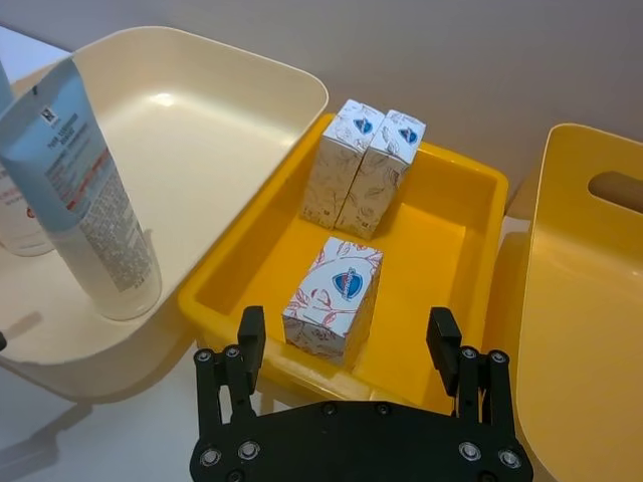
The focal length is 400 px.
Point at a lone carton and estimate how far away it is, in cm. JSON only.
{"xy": [331, 301], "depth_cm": 20.6}
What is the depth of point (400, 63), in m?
0.362
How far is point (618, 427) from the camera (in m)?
0.294
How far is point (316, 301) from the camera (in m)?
0.206
